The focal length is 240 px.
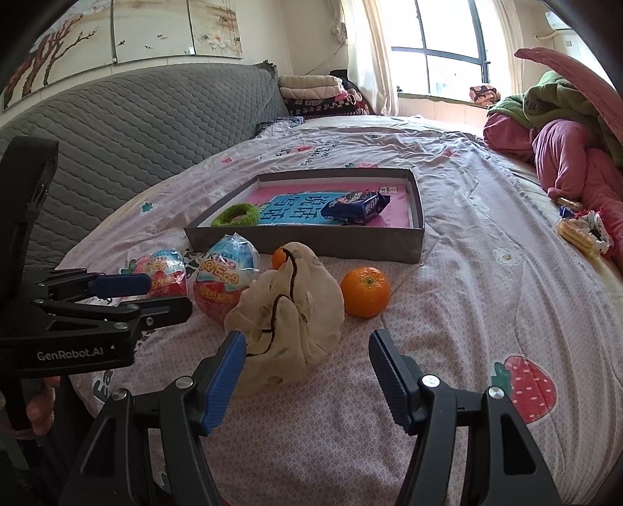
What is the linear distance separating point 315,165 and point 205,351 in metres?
0.491

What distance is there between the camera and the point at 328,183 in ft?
1.401

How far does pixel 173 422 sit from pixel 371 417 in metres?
0.115

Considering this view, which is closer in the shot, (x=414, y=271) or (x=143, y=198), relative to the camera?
(x=414, y=271)

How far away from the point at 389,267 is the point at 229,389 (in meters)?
0.184

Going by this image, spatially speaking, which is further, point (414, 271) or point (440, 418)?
point (414, 271)

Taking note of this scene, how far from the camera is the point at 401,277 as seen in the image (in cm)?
20.8

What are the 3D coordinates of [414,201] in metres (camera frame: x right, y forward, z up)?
(0.143, 0.292, 0.096)

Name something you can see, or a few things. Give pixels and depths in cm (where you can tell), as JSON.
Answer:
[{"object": "cream drawstring pouch", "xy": [292, 311], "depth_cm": 13.7}, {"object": "grey quilted headboard", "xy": [136, 129], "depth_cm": 60.7}, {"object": "grey box", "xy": [350, 243], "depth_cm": 23.4}, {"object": "dark blue snack pack", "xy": [356, 206], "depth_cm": 26.7}, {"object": "green ring", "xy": [236, 215]}]

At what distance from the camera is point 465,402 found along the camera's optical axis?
0.063 metres

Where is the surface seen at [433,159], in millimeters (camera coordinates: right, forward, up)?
(303, 479, 277)

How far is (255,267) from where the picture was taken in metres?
0.201

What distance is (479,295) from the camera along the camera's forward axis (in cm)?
17.5

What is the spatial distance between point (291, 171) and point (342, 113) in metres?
1.684

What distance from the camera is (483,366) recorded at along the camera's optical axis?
12.5cm

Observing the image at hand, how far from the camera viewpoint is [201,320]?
207 millimetres

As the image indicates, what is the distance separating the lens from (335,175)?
41.8 cm

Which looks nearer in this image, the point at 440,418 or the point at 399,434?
the point at 440,418
